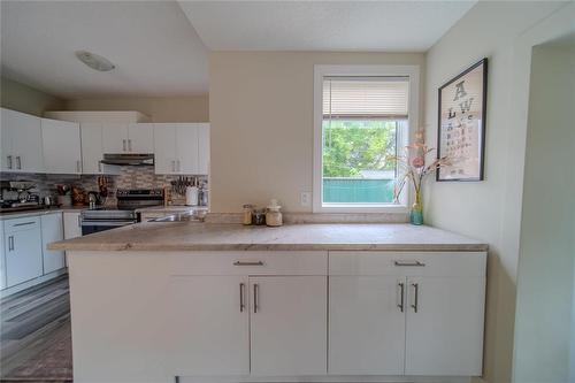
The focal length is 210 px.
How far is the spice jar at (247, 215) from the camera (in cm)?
173.0
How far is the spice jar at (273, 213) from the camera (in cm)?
167.9
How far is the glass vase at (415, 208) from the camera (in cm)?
174.1
